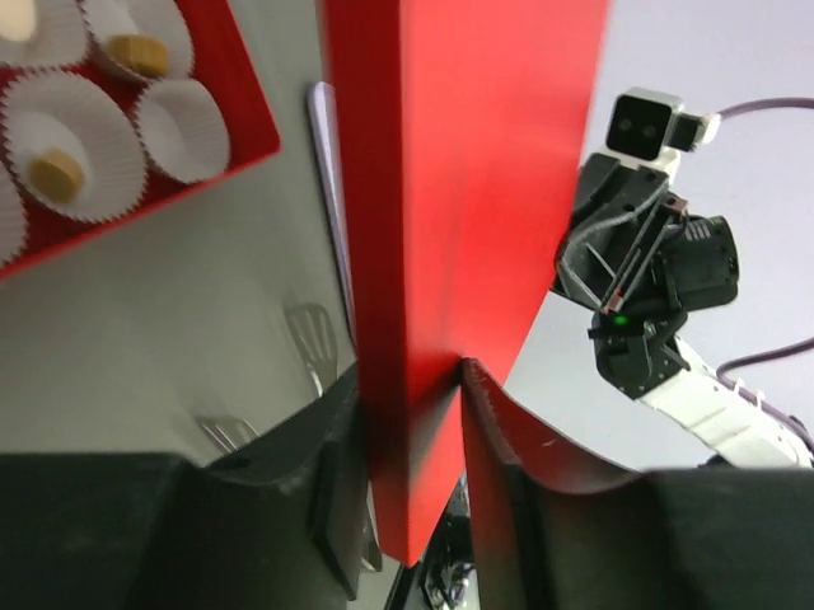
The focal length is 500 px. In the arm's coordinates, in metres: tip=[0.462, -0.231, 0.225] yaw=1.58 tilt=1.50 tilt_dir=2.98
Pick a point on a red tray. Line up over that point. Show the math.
Red tray: at (224, 69)
Where the gripper would land: (12, 437)
Gap right in the picture: about 0.010 m
Gap up in the picture: about 0.247 m
Picture right, in the arm's axes = (cos(yaw), sin(yaw)) = (cos(1.58), sin(1.58)) = (-0.009, 1.000)
Picture up, in the arm's axes = (-sin(yaw), cos(yaw)) = (-1.000, -0.009)
Move = gap right * picture right + gap up * picture up = 0.010 * (-0.009, 1.000) + 0.247 * (-1.000, -0.009) = (-0.247, 0.008) m
New position = tip + move = (0.462, -0.231) + (-0.247, 0.008) = (0.215, -0.223) m
Distance to move = sqrt((-0.247)^2 + 0.008^2) = 0.247 m
Lined up to begin with (within 0.02 m)? 0.247 >= 0.02, so no
